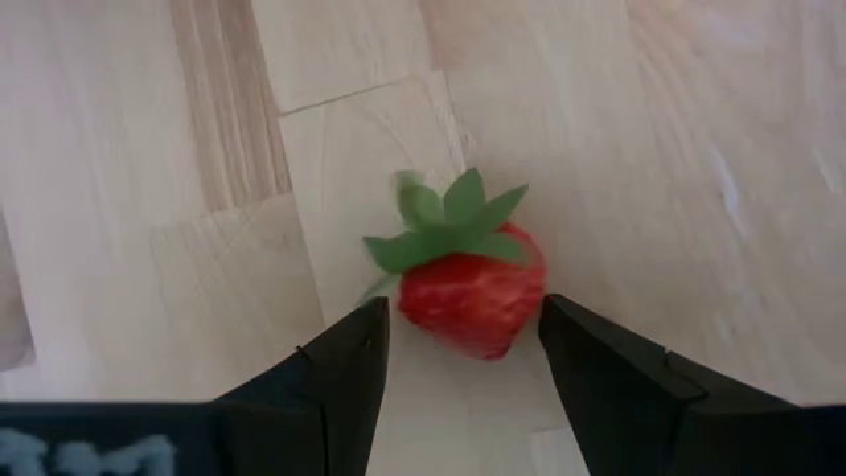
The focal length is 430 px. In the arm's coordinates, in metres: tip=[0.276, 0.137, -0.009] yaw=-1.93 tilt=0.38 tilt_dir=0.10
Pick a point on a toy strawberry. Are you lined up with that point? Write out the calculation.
Toy strawberry: pixel (471, 287)
Going straight down, the gripper lands at: (465, 312)
Error right in the image ≈ 0.001 m
Error up in the image ≈ 0.008 m
Image right, in the arm's axes = (cos(yaw), sin(yaw)) = (cos(-1.93), sin(-1.93)) = (-0.352, -0.936)
Image up, in the arm's axes = (-sin(yaw), cos(yaw)) = (0.936, -0.352)
Move = error right × image right + error up × image up = 0.001 × (-0.352, -0.936) + 0.008 × (0.936, -0.352) = (0.007, -0.004) m
Goal = tip + move = (0.276, 0.137) + (0.007, -0.004) = (0.283, 0.133) m
Distance to move = √(0.007² + (-0.004)²) = 0.008 m
Lined up (within 0.02 m)? 0.008 < 0.02, so yes
